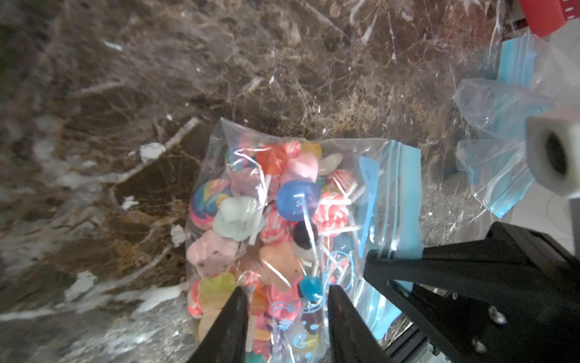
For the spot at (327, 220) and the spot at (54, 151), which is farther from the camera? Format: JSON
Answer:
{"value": "spot at (327, 220)"}
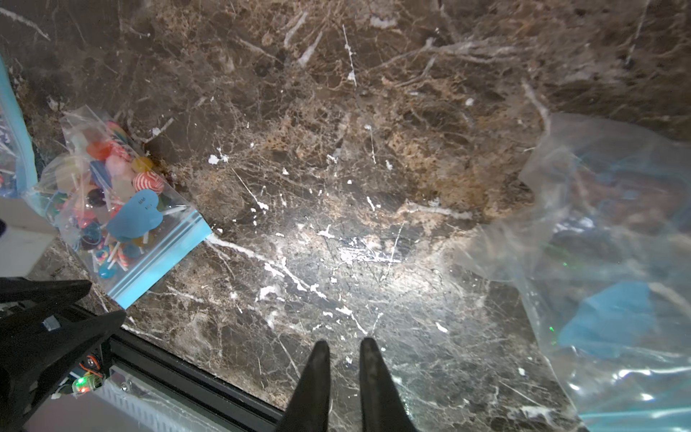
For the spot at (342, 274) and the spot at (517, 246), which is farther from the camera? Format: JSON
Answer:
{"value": "spot at (342, 274)"}
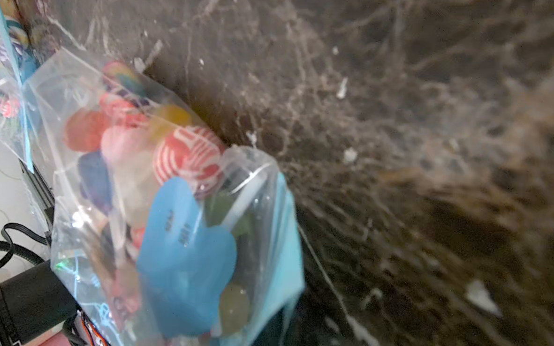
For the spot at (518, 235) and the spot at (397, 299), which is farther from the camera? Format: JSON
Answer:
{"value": "spot at (397, 299)"}
